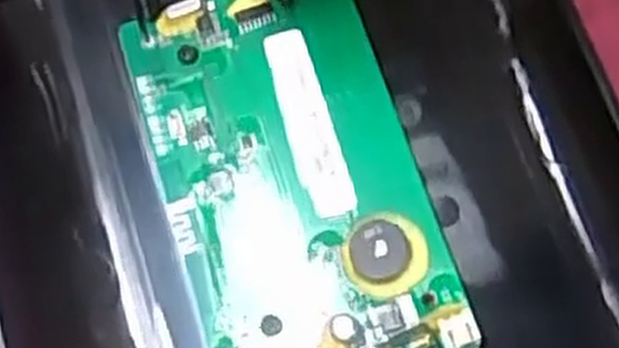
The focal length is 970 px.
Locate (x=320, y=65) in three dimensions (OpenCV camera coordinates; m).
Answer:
(0.003, -0.028, 0.247)

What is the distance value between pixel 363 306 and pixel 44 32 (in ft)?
0.370

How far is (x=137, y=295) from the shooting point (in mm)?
240

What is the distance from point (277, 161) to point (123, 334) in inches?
2.18

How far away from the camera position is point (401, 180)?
9.34 inches

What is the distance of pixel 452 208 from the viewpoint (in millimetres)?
237

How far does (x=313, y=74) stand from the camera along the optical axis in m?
0.246

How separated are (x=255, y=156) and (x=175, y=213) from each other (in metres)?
0.024

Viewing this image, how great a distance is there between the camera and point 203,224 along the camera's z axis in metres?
0.238

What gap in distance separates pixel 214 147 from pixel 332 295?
47 millimetres

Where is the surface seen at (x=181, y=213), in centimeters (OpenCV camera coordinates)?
(-3.1, 0.9, 23.9)

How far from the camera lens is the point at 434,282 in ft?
0.742

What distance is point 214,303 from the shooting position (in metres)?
0.232

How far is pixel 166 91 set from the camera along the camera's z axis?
0.247 metres

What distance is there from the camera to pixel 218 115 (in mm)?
244

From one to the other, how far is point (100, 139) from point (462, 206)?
0.095 meters

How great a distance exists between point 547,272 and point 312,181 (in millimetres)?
66

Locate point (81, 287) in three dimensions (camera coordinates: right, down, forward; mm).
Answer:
(-55, 27, 240)
